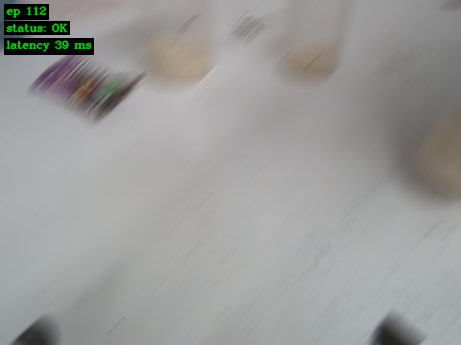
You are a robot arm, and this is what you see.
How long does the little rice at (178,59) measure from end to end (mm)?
Roughly 76 millimeters.
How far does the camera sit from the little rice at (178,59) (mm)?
Roughly 369 millimeters.
